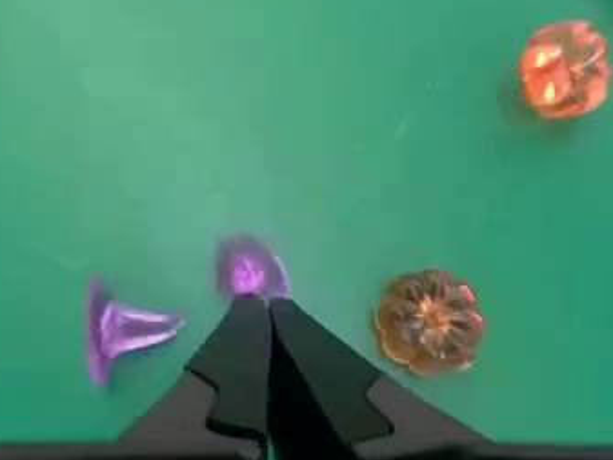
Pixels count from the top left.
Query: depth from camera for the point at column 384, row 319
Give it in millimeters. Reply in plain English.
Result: Somewhere near 144 mm.
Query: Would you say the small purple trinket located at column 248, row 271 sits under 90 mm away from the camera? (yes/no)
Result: No
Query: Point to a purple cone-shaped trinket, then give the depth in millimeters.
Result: column 124, row 330, 134 mm
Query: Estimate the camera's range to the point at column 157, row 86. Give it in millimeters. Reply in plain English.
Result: Estimated at 156 mm.
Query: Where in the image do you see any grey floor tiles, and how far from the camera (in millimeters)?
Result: This photo doesn't show any grey floor tiles.
